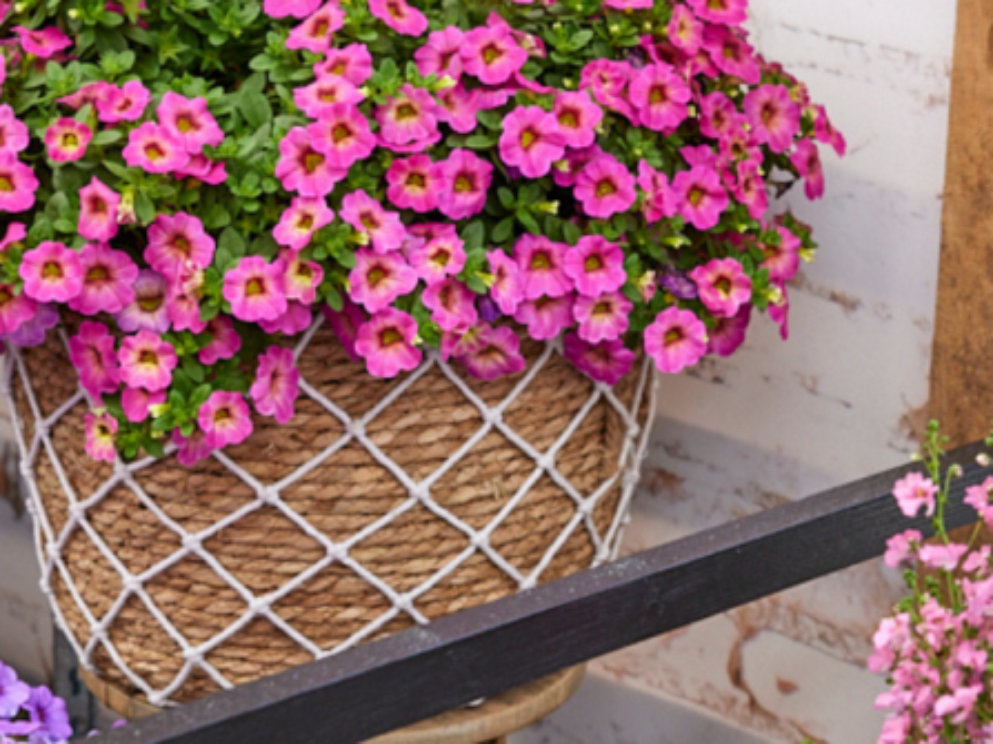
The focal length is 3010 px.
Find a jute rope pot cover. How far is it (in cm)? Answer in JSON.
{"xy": [318, 514], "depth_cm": 164.8}
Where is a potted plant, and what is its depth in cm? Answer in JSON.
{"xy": [314, 254], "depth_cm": 158.3}
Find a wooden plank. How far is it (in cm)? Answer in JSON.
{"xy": [325, 707], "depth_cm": 136.1}
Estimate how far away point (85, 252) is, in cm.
158.8
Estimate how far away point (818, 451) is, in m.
1.97
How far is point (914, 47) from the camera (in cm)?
185.6
